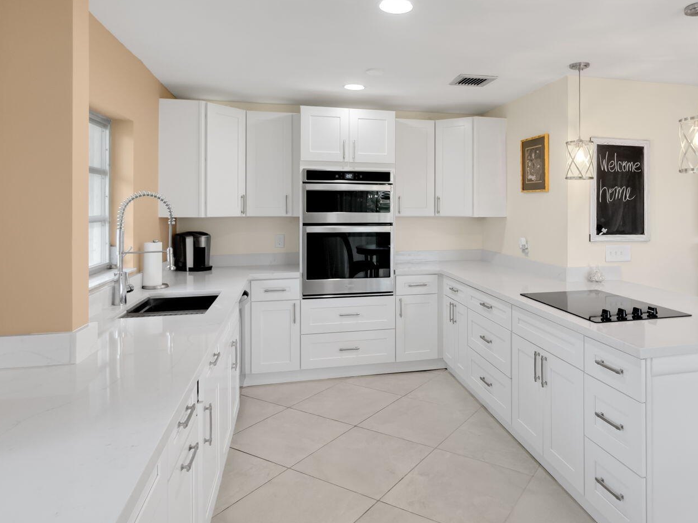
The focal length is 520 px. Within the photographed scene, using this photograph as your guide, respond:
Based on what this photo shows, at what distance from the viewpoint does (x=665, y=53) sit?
2.60 metres

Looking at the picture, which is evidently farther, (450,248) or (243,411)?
(450,248)

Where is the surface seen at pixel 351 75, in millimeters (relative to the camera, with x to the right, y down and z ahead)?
(30, -1293, 3462)

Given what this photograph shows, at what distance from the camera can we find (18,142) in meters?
1.79

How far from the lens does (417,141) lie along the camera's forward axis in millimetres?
4400

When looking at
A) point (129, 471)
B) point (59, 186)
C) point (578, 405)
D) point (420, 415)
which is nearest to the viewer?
point (129, 471)

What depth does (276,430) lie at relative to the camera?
339cm

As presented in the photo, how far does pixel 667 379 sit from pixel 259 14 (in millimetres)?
2359

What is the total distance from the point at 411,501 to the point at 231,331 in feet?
4.09

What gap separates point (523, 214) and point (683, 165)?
1.67 metres

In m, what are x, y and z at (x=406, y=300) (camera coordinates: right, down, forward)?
(0.50, 0.30, 4.26)

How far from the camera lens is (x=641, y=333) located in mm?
2000

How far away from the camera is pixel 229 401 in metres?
2.96

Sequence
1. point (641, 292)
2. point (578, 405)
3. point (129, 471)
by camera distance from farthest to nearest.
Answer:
point (641, 292) > point (578, 405) > point (129, 471)

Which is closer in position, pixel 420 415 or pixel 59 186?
pixel 59 186

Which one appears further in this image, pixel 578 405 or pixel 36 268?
pixel 578 405

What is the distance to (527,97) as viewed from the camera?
3794mm

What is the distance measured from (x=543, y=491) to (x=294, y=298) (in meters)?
2.25

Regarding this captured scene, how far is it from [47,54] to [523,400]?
2.69 meters

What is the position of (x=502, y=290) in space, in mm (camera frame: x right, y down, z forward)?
(958, 176, 3120)

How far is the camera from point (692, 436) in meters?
1.89

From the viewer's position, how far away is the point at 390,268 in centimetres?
423

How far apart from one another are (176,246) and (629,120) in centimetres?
355
